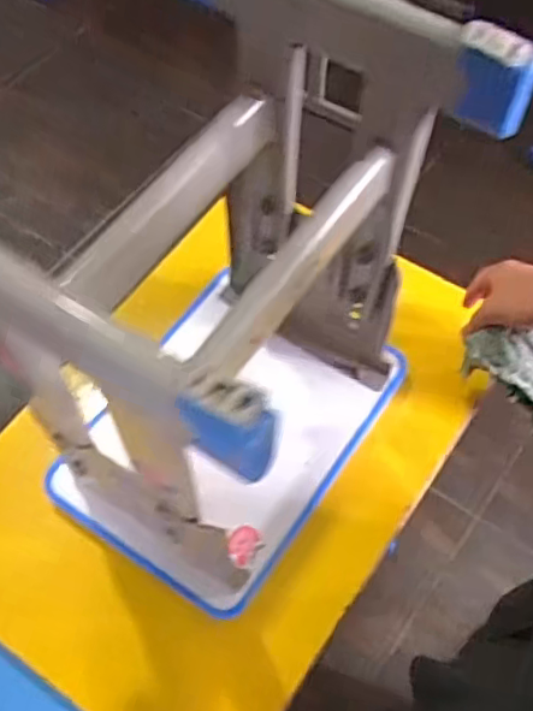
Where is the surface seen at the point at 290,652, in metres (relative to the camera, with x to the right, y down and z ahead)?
(0.022, 0.266, 0.615)

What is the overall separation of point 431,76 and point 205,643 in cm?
48.2

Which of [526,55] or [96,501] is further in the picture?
[96,501]

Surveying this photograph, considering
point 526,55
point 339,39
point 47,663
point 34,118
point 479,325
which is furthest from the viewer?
point 34,118

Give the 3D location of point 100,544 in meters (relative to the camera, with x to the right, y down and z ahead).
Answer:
(-0.155, 0.177, 0.645)

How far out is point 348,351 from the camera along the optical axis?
727 millimetres

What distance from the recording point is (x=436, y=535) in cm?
140.2

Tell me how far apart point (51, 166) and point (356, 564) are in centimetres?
146.8

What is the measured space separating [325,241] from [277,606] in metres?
0.347

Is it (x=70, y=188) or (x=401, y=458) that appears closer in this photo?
(x=401, y=458)

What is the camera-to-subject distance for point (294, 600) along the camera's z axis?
2.083 ft

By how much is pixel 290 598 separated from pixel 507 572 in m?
0.828

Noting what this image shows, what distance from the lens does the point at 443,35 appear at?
41.3cm

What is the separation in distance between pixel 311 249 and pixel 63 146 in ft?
4.898

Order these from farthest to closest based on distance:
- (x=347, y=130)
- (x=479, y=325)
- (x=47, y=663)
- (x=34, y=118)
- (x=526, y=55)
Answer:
(x=34, y=118) > (x=479, y=325) > (x=47, y=663) > (x=347, y=130) > (x=526, y=55)

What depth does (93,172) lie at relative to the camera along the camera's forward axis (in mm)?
1820

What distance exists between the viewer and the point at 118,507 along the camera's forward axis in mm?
634

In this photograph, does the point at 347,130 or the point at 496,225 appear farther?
the point at 496,225

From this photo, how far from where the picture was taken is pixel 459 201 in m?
1.724

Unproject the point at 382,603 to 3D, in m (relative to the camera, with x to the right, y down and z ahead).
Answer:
(0.218, 0.468, 1.307)

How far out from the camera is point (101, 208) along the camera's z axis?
177.3cm

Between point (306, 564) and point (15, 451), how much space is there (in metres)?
0.309

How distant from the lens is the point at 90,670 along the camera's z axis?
59.5 cm
